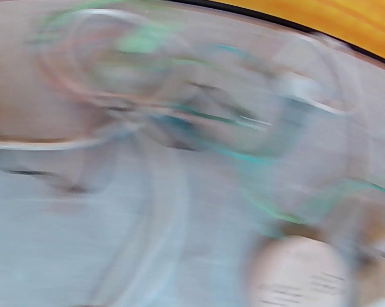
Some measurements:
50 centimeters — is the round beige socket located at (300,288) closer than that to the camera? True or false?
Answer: true
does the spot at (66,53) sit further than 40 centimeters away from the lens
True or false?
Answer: false
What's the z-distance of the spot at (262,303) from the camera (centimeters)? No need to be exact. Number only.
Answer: 26
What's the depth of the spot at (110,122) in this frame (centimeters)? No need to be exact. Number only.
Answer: 31
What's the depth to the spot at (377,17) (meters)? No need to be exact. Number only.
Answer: 0.42
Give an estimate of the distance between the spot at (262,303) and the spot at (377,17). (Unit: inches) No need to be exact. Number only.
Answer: 18
